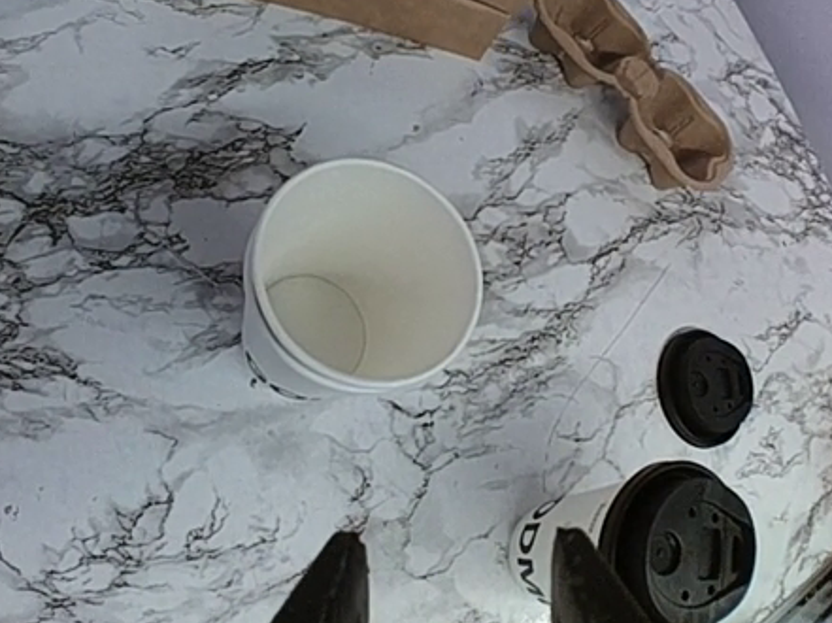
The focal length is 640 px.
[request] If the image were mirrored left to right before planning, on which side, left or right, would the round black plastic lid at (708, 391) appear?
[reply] left
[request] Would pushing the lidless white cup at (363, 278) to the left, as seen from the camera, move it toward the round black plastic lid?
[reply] no
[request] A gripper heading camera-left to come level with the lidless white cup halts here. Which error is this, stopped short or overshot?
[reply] stopped short
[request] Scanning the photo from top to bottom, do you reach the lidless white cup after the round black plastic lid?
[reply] no
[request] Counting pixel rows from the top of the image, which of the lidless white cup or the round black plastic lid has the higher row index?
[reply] the round black plastic lid
